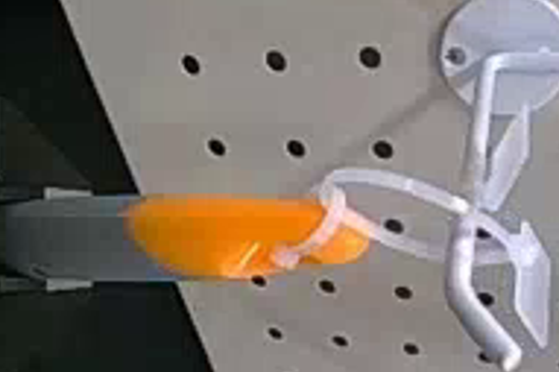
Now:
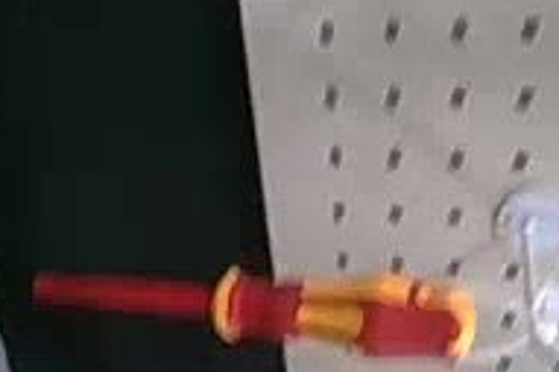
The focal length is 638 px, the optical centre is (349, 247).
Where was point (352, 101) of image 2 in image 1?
[297, 338]
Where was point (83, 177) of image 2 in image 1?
[55, 351]
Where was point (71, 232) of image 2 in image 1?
out of view
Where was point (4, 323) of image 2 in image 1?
out of view
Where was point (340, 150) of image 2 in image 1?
out of view
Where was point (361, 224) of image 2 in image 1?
out of view
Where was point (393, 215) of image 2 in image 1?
out of view
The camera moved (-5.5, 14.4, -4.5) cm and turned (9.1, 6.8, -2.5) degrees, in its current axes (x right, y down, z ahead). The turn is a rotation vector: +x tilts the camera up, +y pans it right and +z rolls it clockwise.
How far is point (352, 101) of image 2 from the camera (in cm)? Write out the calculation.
Same point in image 1: (297, 338)
Lens distortion: small
Corrected for the turn = (297, 338) rotated by (-9.1, -6.8, 2.5) degrees = (210, 443)
Shift in y = 443 - 101 = 342 px
Pixels from centre = 443 - 247 = 196 px
Depth = (focal length * move down - pixels from centre * move ahead) / shift = (638 * 14.4 - 196 * (-4.5)) / 342 = (9187.2 - (-882)) / 342 = 10069.2 / 342 = 29.4 cm
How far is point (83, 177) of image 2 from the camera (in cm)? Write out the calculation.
Same point in image 1: (55, 351)
Lens distortion: small
Corrected for the turn = (55, 351) rotated by (-9.1, -6.8, 2.5) degrees = (-64, 453)
Shift in y = 453 - 177 = 276 px
Pixels from centre = 453 - 247 = 206 px
Depth = (focal length * move down - pixels from centre * move ahead) / shift = (638 * 14.4 - 206 * (-4.5)) / 276 = (9187.2 - (-927)) / 276 = 10114.2 / 276 = 36.6 cm
